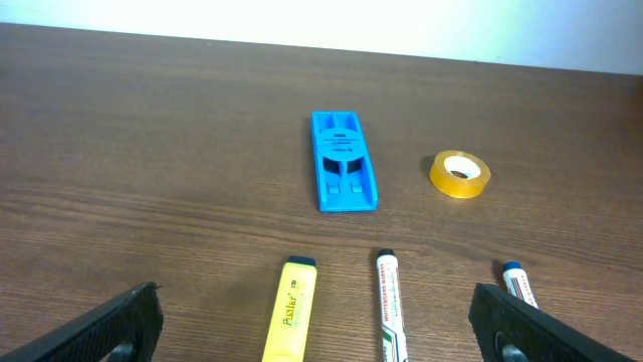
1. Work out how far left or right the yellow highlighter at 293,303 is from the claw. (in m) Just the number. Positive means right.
-0.018
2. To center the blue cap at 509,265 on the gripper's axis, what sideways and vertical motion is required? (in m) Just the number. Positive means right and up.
[0.151, -0.098]
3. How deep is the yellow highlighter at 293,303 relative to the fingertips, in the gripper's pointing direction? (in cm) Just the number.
9.9
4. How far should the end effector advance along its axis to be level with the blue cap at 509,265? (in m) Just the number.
0.135
